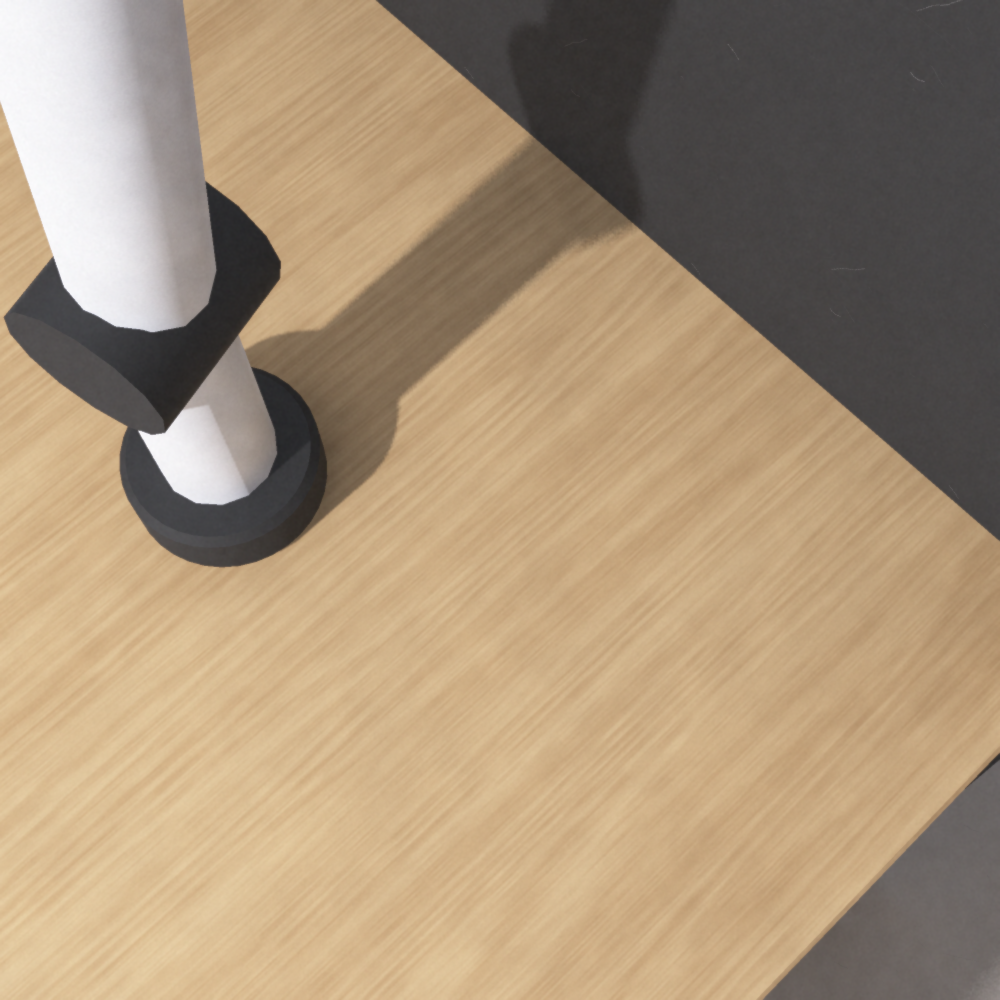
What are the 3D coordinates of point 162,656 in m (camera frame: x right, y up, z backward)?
(-0.162, -0.075, -0.746)

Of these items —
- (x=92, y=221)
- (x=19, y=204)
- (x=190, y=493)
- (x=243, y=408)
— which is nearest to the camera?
(x=92, y=221)

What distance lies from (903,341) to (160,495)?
35.2 cm

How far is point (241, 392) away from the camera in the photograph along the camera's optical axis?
670mm

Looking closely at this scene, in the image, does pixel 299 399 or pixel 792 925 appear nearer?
pixel 792 925

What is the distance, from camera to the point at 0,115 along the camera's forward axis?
87.0cm

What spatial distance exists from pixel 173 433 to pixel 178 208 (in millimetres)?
175

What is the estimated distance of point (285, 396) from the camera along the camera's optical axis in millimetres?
759

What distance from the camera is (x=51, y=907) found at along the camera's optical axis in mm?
702

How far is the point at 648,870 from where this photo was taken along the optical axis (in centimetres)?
70.2

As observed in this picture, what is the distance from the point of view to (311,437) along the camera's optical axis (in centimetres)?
75.0

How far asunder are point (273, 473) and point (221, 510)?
0.030 metres

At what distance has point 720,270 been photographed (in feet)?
2.595

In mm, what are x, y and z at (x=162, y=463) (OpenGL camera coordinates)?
(-154, 17, -708)

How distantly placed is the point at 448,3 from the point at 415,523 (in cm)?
28.1

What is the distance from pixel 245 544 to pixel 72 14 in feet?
1.232

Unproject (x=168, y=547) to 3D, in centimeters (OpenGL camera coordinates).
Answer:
(-16.1, -2.3, -75.4)

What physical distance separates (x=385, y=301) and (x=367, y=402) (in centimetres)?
5.9

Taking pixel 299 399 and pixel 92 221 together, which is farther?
pixel 299 399

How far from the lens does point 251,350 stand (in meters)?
0.809

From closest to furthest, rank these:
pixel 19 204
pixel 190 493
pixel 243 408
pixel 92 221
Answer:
pixel 92 221, pixel 243 408, pixel 190 493, pixel 19 204

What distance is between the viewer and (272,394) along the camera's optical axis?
75.9cm
